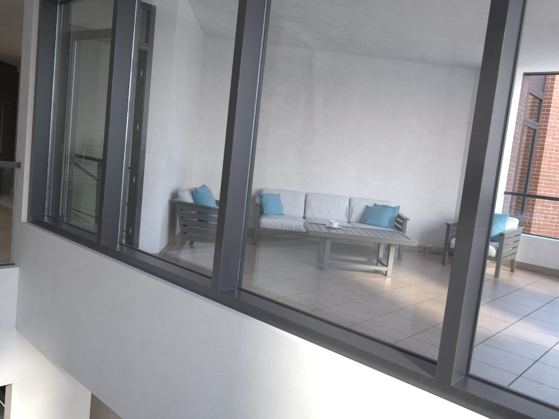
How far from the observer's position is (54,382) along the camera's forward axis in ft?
15.0

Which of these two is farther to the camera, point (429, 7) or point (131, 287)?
point (131, 287)

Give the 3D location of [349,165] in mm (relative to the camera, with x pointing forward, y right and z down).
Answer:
(2096, 304, -193)

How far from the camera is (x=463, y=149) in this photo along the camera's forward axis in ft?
5.78

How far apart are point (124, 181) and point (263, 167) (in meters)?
1.33

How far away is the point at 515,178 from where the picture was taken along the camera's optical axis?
164 centimetres

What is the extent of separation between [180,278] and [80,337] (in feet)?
4.03

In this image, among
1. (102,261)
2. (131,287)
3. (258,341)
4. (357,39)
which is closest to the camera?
(357,39)

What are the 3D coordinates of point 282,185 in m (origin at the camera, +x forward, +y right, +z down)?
(2.36, 0.01, -0.12)

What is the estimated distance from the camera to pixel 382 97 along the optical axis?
199 cm

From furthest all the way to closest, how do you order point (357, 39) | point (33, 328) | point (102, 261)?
point (33, 328) > point (102, 261) > point (357, 39)

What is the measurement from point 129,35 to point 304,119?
1.66 m

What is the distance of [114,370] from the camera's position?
3.10 metres

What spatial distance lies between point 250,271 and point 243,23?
4.06 feet

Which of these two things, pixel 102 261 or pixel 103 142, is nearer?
pixel 102 261

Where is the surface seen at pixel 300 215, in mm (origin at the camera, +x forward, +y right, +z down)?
(2283, 99, 27)

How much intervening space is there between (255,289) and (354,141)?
921 millimetres

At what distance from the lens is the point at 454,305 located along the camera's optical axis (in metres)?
1.66

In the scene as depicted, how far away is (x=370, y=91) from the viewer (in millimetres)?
2027

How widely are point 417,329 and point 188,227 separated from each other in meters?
1.49

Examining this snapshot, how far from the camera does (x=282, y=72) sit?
7.73 ft

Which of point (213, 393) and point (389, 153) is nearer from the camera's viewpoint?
point (389, 153)

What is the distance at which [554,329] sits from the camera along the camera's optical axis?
1.57 metres
